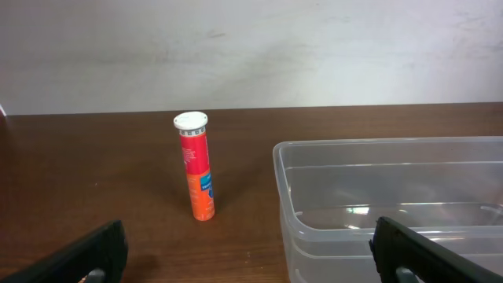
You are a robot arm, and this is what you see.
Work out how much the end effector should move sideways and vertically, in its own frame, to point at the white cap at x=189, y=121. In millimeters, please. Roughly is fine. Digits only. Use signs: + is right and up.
-64, -24
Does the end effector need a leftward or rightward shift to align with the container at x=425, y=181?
right
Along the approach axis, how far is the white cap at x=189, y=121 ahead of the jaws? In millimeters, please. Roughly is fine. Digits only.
175
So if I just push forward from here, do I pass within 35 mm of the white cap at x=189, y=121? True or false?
False.
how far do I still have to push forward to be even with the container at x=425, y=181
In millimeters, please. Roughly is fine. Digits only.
204
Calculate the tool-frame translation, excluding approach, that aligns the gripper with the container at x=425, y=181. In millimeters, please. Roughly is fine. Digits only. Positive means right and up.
227, -120
